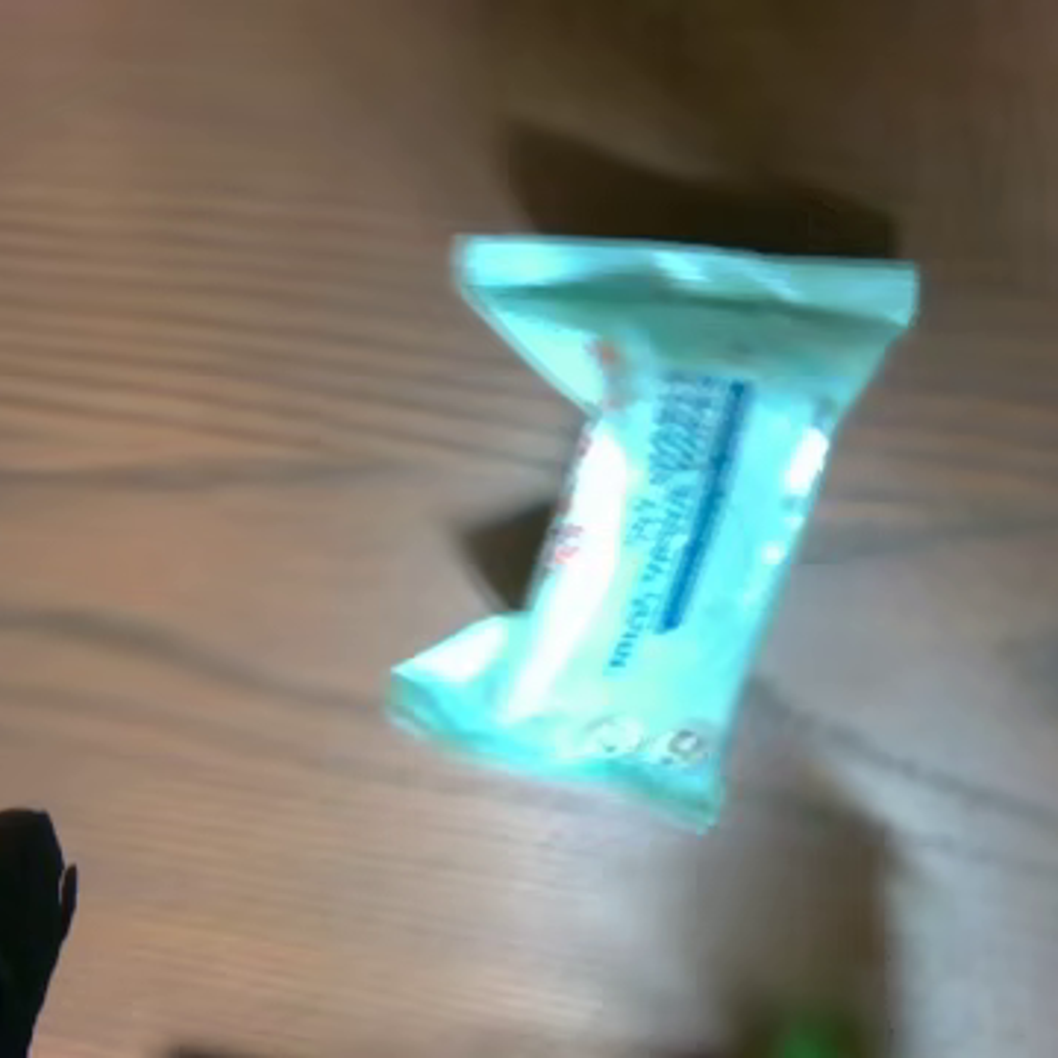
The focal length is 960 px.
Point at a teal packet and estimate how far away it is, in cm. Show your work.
Location: (662, 559)
Edges: (609, 785), (690, 248)
Size in the image = sqrt((690 - 609)^2 + (785 - 248)^2) = 543 px
Actual size: about 10.6 cm
Distance from the camera = focal length * actual size / size in the image = 960 * 10.6 / 543 = 18.7 cm
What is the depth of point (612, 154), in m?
0.201
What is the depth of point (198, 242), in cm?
22.3
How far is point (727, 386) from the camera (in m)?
0.167
